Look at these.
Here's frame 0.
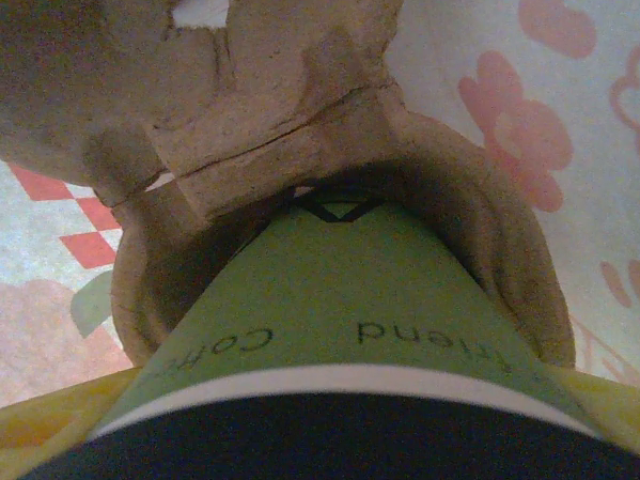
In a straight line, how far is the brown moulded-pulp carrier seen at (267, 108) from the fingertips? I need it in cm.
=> 6.1
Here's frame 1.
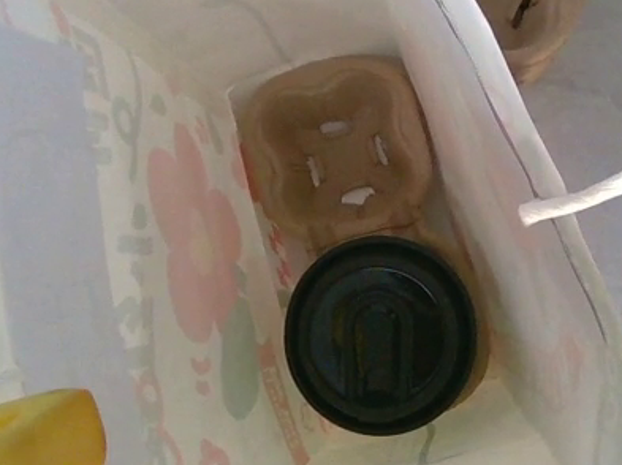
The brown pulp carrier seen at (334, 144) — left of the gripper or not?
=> yes
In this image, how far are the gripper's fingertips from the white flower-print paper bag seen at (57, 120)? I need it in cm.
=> 15.3
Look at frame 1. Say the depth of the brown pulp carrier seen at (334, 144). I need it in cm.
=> 41.6
